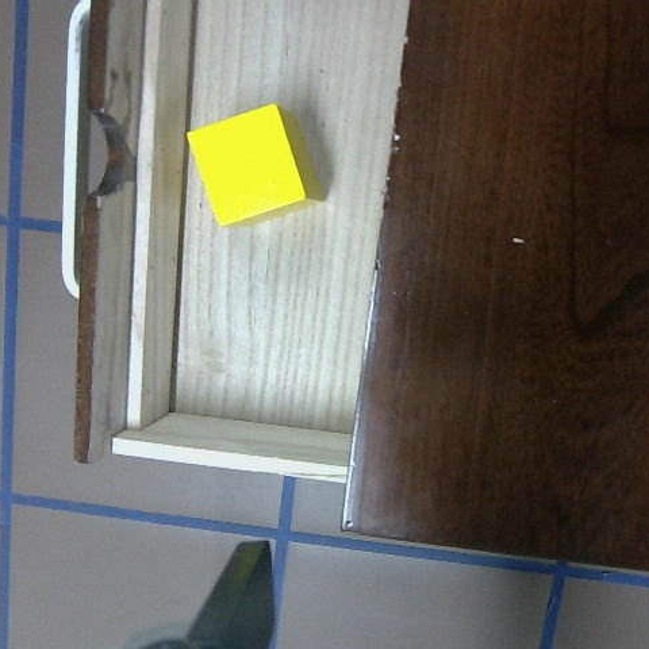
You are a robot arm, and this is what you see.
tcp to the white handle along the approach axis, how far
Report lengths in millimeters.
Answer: 196
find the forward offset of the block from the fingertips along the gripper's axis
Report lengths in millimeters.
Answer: 174
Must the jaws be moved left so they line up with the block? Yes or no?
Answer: yes
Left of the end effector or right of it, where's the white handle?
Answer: left
